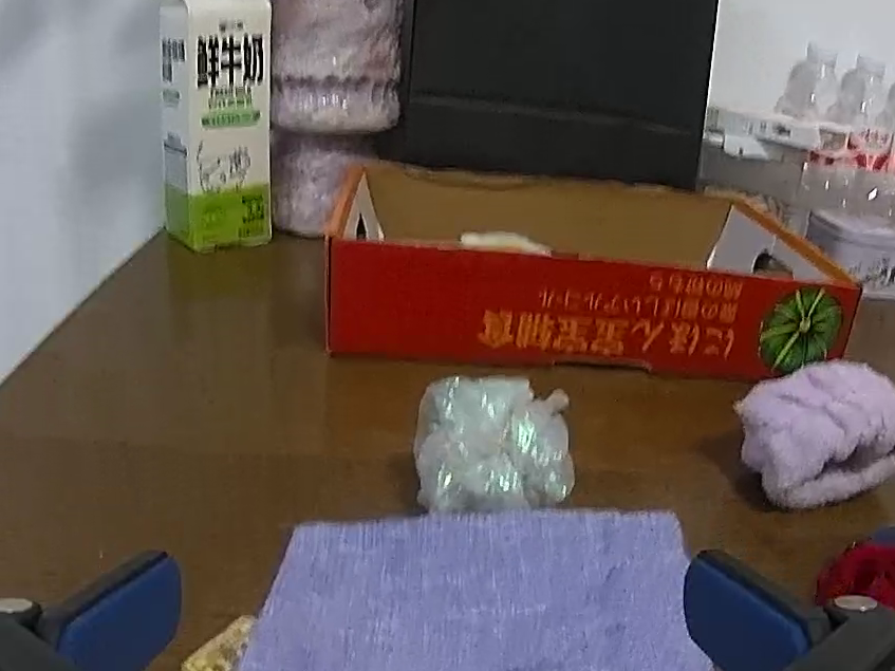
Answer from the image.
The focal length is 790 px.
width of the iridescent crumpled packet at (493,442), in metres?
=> My estimate is 0.059 metres.
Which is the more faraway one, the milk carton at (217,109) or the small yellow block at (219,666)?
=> That would be the milk carton.
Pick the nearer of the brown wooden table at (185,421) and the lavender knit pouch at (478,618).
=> Looks like the lavender knit pouch.
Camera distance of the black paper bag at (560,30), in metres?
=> Somewhere near 0.603 metres.
